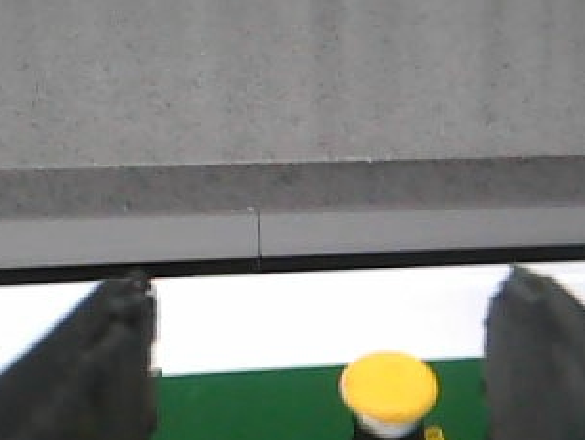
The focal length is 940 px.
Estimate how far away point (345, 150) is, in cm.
64.0
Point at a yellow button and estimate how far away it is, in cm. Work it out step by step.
Position in the image: (389, 387)
Opposite edges: (341, 387), (436, 387)
Size in the image = 436 - 341 = 95 px
Physical size: about 3.8 cm
Distance from the camera = focal length * physical size / size in the image = 940 * 3.8 / 95 = 37.6 cm
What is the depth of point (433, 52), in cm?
79.9
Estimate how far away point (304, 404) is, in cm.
46.6
